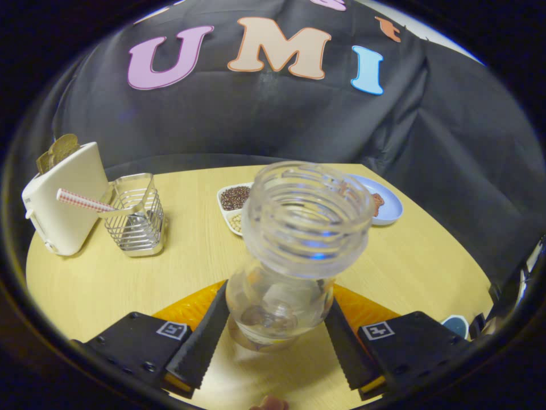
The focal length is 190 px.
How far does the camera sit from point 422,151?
69.3cm

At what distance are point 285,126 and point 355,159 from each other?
353mm

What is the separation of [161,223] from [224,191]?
0.452 feet

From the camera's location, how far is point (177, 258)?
0.225 m

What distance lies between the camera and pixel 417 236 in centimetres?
30.5

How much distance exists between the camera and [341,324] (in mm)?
77

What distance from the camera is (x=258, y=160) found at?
2.084 ft

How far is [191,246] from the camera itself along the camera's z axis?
0.248 meters

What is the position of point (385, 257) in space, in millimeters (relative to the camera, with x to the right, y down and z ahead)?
(183, 96, 254)

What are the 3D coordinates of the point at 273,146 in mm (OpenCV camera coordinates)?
(-1, -234, 618)

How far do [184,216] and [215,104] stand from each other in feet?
1.364

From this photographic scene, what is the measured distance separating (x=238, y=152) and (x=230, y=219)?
393 mm

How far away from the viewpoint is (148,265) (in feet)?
0.674

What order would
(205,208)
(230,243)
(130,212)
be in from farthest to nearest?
1. (205,208)
2. (230,243)
3. (130,212)

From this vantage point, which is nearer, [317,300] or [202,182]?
[317,300]

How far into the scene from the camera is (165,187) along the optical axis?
0.385 metres

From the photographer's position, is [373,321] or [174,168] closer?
[373,321]

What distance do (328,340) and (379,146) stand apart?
2.888ft

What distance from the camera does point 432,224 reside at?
0.353 metres

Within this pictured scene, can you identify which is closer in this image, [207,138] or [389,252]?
[389,252]

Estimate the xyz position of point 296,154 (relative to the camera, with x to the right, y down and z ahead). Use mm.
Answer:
(85, -213, 659)

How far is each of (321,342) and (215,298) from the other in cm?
13.2

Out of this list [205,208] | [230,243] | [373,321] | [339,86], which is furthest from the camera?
[339,86]
